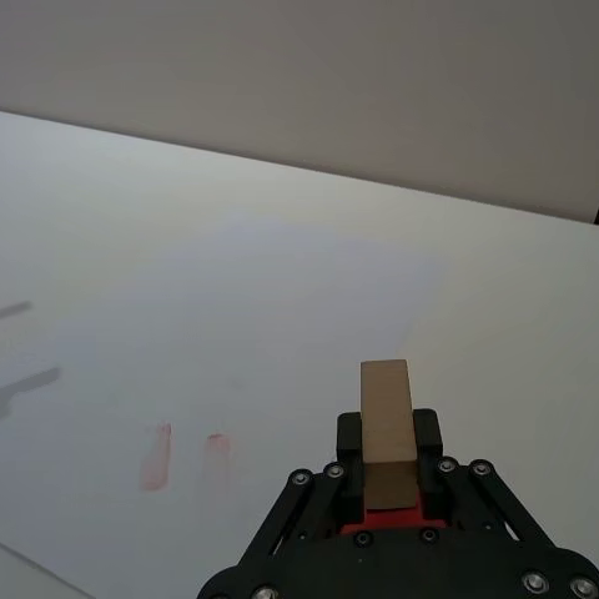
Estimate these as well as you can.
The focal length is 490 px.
The span of the wooden block at (388, 424) from edge to edge is 1.7 cm.
A ruler laid along the wooden block at (388, 424) would read about 5.1 cm.
Of the wooden block at (388, 424) and the paper at (132, 464), the one sitting further away is the paper.
The 3D distance between the wooden block at (388, 424) and the paper at (132, 464) comes to 14.7 cm.
